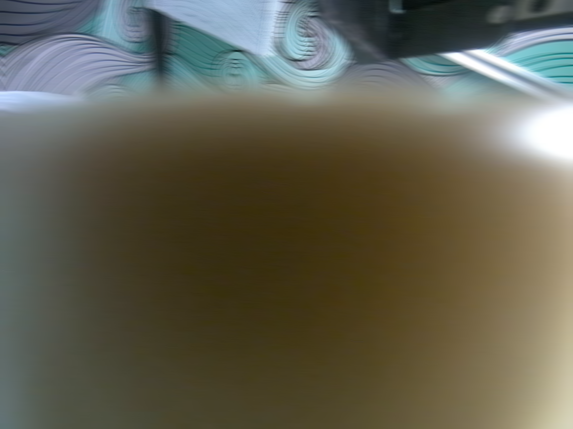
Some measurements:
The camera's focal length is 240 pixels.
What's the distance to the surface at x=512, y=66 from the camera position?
About 493 mm.
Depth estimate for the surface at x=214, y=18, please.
About 514 mm.
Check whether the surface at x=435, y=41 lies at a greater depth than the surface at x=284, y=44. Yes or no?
No.
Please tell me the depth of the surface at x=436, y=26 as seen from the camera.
About 133 mm.
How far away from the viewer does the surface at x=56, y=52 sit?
About 440 mm.
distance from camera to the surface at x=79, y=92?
About 506 mm.
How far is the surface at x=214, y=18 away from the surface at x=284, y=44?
About 159 mm.
